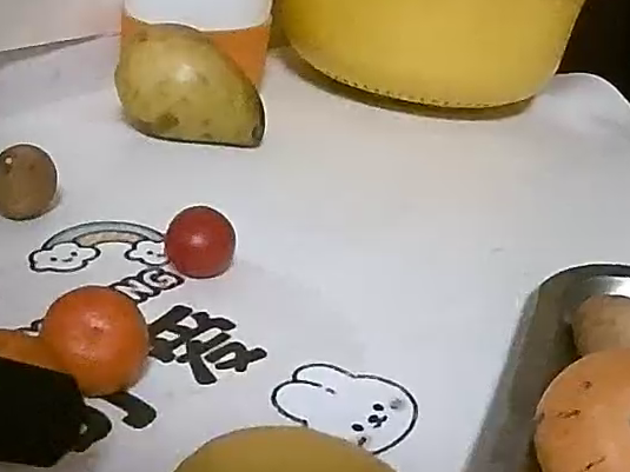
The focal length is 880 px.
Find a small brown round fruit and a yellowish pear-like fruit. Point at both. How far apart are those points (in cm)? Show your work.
Small brown round fruit: at (21, 181), depth ≈ 31.3 cm
Yellowish pear-like fruit: at (191, 85), depth ≈ 38.0 cm
Offset across the image ≈ 8.0 cm
Depth offset = 38.0 - 31.3 = 6.7 cm
Straight-line distance = sqrt(offset across the image^2 + depth offset^2) = sqrt(8.0^2 + 6.7^2) = 10.4 cm
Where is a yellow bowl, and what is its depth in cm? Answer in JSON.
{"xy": [426, 18], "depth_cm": 42.0}
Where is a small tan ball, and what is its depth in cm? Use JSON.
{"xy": [611, 321], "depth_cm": 26.6}
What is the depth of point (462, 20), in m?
0.418
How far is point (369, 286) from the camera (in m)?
0.310
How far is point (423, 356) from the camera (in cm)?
27.6
